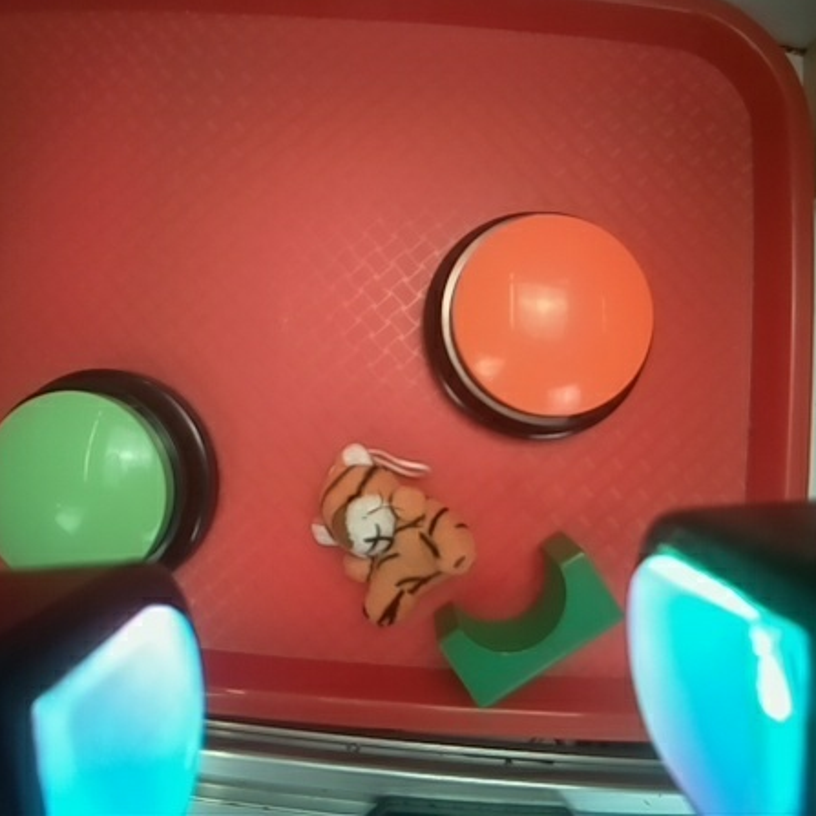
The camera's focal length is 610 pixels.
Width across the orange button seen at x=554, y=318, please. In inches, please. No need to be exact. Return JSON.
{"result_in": 3}
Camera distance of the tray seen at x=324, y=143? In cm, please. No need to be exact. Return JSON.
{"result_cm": 25}
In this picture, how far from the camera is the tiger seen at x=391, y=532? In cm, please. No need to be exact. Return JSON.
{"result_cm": 21}
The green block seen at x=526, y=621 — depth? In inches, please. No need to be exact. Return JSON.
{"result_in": 9}
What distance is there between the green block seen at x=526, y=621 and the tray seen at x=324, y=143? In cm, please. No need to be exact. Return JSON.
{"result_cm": 21}
